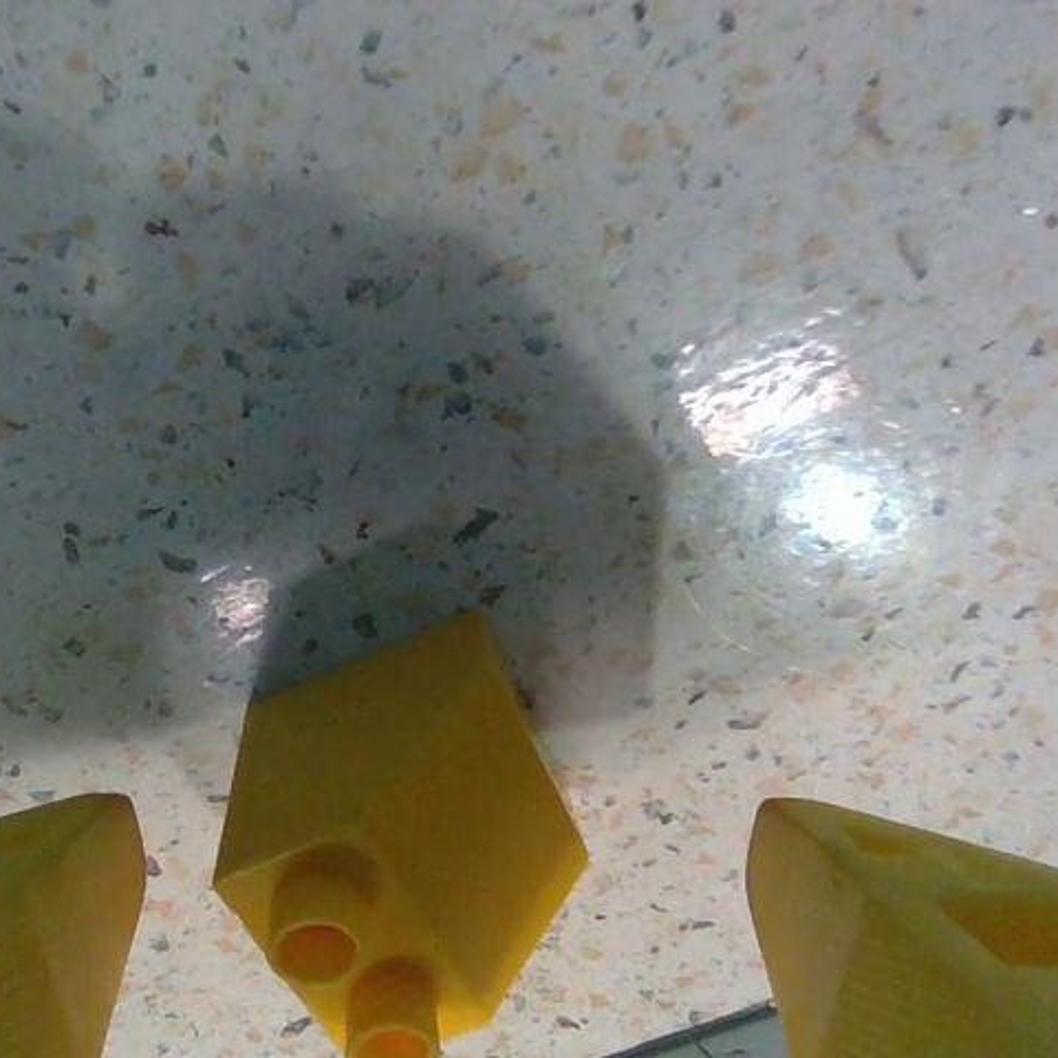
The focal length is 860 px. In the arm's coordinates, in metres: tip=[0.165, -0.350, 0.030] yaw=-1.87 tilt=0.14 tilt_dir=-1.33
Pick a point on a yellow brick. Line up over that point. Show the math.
Yellow brick: pixel (411, 818)
Where the gripper would land: (441, 843)
Error right in the picture ≈ -0.003 m
Error up in the picture ≈ 0.010 m
Picture right, in the arm's axes = (cos(yaw), sin(yaw)) = (cos(-1.87), sin(-1.87)) = (-0.295, -0.956)
Picture up, in the arm's axes = (-sin(yaw), cos(yaw)) = (0.956, -0.295)
Move = error right · picture right + error up · picture up = -0.003 · (-0.295, -0.956) + 0.010 · (0.956, -0.295) = (0.010, 0.000) m
Target = tip + move = (0.165, -0.350) + (0.010, 0.000) = (0.175, -0.350) m
Length of the move = √(0.010² + 0.000²) = 0.010 m
Lined up before the move (within 0.02 m)? 0.010 < 0.02, so yes
